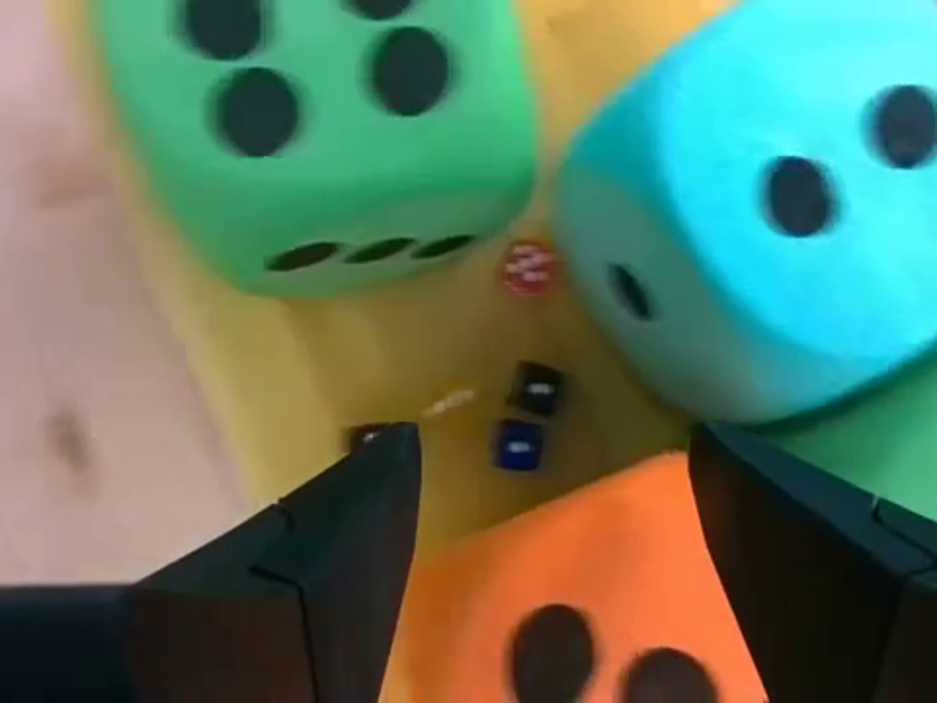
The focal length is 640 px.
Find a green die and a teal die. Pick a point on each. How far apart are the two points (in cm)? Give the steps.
Green die: pixel (328, 125), depth: about 11.5 cm
Teal die: pixel (797, 217), depth: about 12.3 cm
Difference in the image plane: about 9.0 cm
Depth difference = 12.3 - 11.5 = 0.8 cm
Distance = sqrt(difference in the image plane^2 + depth difference^2) = sqrt(9.0^2 + 0.8^2) = 9.0 cm
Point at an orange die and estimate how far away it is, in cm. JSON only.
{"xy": [572, 588], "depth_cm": 11.2}
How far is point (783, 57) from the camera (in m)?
0.13
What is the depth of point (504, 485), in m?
0.20
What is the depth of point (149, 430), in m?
0.19
